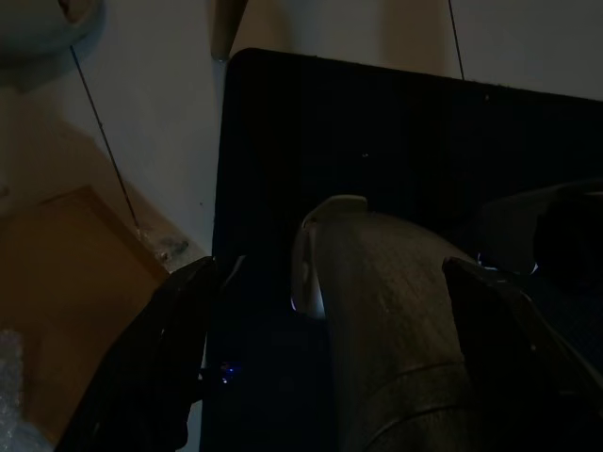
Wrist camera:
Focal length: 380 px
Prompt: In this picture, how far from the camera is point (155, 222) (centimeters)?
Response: I'd estimate 55.0 cm.

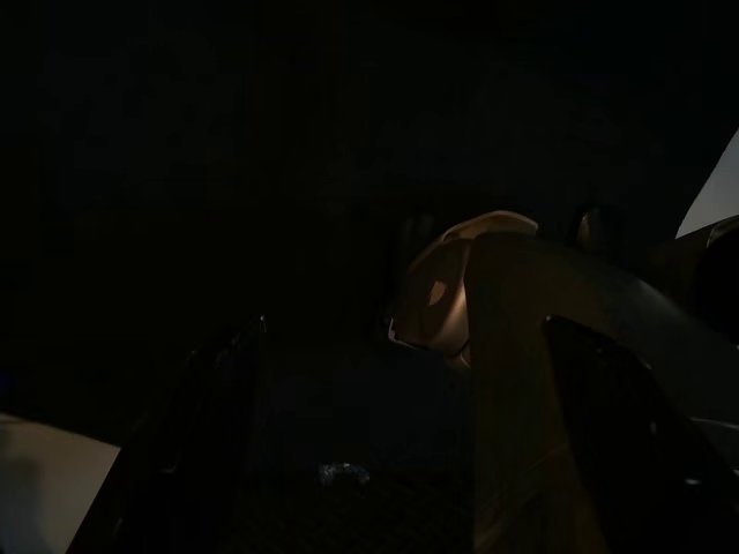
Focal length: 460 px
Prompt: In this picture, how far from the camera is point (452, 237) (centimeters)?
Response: I'd estimate 33.0 cm.

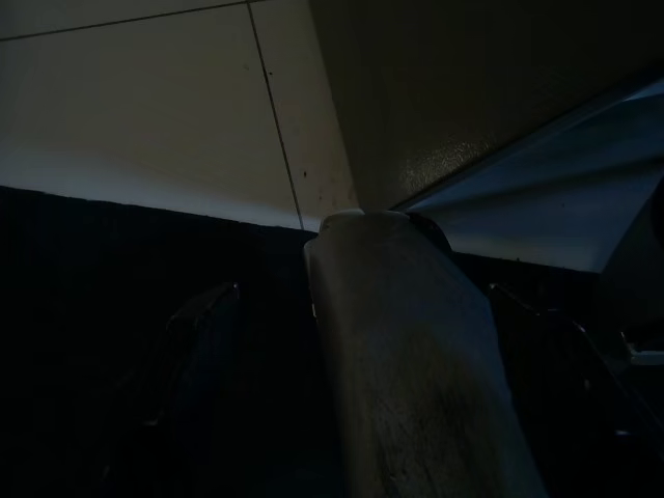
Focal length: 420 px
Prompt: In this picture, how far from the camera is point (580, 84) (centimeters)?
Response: I'd estimate 15.4 cm.

